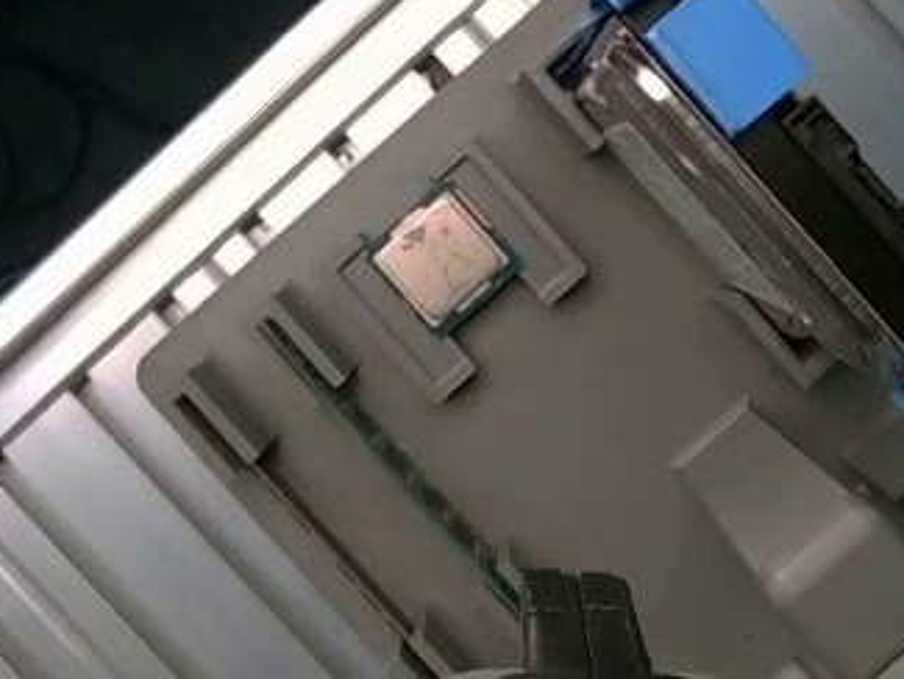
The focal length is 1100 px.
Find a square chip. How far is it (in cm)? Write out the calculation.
Position in the image: (446, 260)
Endpoints: (405, 217), (479, 299)
Span in the image = √((479 − 405)² + (299 − 217)²) = 110 px
Actual span ≈ 3.5 cm
Depth = focal length × actual span / span in the image = 1100 × 3.5 / 110 = 35.0 cm
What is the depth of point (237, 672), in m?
0.37
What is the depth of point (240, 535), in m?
0.37
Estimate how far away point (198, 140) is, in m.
0.37
